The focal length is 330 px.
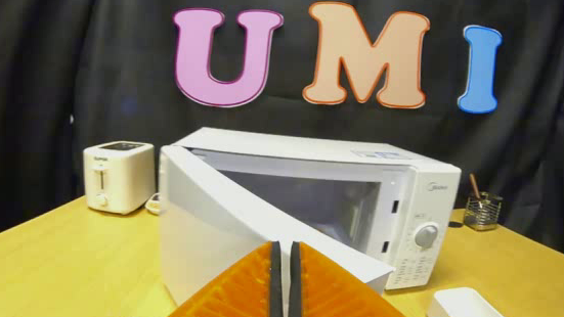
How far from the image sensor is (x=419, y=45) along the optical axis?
0.789 m

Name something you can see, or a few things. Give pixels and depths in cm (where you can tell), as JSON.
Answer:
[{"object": "light wooden table", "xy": [58, 279], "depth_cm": 37.8}, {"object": "white box-shaped microwave oven", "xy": [347, 193]}, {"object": "small white toaster", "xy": [118, 176], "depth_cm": 66.8}]

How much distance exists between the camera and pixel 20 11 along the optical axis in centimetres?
51.4

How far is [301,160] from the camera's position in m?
0.414

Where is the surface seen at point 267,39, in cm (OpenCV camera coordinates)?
(-3.8, -35.2, 80.2)

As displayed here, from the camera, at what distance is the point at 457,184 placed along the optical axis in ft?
1.352

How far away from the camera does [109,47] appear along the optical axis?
32.11 inches

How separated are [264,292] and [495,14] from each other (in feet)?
3.508

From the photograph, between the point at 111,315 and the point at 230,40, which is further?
the point at 230,40

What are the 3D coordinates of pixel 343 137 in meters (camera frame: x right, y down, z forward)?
(0.162, -0.060, 0.853)

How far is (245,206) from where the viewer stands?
20.2 cm

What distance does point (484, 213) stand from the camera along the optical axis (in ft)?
2.407

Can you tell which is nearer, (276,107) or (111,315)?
(111,315)

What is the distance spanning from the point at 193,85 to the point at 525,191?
1.083 meters

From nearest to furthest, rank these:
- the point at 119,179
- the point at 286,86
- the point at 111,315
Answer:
the point at 111,315
the point at 119,179
the point at 286,86

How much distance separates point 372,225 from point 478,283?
253 millimetres

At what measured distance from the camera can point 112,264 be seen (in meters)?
0.471

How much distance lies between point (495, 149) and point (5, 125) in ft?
4.244
